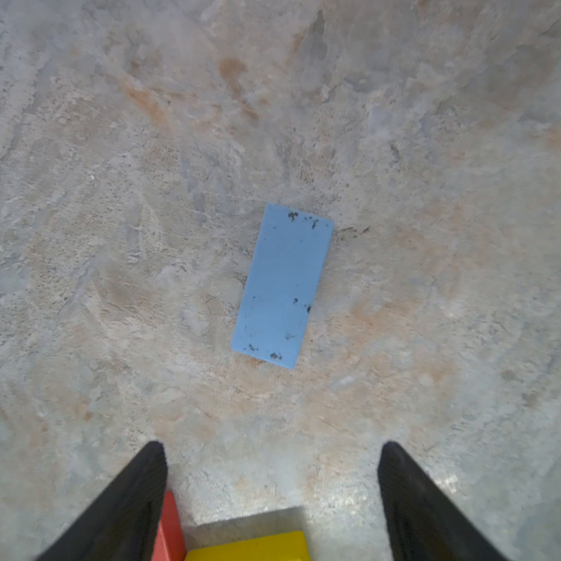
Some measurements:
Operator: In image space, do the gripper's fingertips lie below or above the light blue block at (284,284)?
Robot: Below.
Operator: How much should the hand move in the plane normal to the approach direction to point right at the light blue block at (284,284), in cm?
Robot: Right by 0.3 cm, up by 2.7 cm.
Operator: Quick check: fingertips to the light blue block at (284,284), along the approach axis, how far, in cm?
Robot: 5.7 cm.
